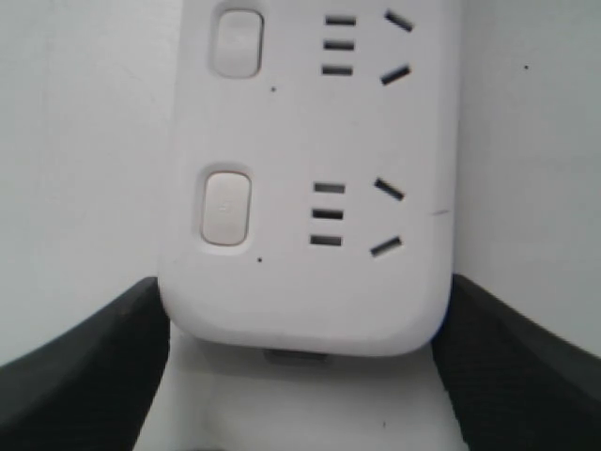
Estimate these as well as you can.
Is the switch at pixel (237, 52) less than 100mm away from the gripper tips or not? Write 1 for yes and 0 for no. 1
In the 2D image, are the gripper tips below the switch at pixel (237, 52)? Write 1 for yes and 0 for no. 1
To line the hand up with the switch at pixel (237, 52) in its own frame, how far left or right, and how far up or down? 17mm left and 67mm up
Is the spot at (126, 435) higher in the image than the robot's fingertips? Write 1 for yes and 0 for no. 0
